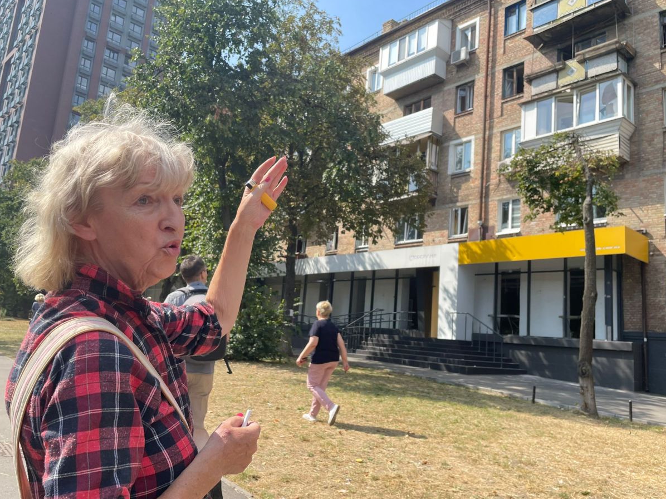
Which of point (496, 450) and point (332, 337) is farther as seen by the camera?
point (332, 337)

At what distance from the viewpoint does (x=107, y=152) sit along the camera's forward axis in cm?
136

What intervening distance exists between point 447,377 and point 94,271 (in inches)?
615

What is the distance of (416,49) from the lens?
2597 centimetres

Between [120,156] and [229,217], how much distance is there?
14.4 metres

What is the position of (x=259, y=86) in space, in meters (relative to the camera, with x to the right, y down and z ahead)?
(-2.15, -4.76, 14.74)

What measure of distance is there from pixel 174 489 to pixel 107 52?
7539 centimetres

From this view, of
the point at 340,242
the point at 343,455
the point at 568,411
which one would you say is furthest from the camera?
the point at 340,242

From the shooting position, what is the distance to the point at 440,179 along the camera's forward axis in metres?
24.6

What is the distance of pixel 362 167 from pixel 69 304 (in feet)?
55.3

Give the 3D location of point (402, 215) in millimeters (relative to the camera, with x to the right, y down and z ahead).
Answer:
(2719, -1321, 19562)

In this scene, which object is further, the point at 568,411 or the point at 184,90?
the point at 184,90

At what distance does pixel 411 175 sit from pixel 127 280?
18901 millimetres

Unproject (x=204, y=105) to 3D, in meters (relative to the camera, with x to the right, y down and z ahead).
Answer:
(-3.48, -3.91, 13.72)

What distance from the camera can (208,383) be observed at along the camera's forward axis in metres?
5.31

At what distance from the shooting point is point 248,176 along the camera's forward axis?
15.7 meters

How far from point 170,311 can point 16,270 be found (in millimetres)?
457

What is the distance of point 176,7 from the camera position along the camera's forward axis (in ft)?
47.6

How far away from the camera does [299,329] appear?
57.5ft

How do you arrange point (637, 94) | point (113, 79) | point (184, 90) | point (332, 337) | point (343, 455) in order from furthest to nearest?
point (113, 79) → point (637, 94) → point (184, 90) → point (332, 337) → point (343, 455)

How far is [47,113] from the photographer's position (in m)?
61.0

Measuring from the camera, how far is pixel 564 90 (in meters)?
19.4

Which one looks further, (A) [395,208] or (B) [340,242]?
(B) [340,242]
